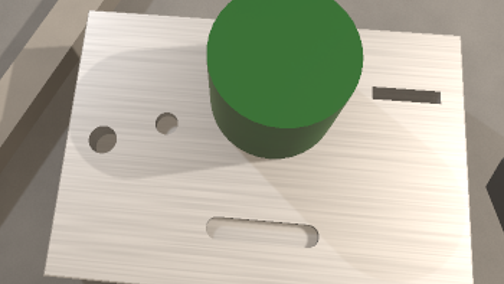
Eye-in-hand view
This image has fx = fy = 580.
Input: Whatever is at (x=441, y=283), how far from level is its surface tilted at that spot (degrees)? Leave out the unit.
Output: 0
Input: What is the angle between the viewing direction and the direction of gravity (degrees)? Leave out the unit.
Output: 13
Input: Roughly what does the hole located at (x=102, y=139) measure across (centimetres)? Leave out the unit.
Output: 1
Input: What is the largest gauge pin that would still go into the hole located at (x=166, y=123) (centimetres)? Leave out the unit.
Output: 1
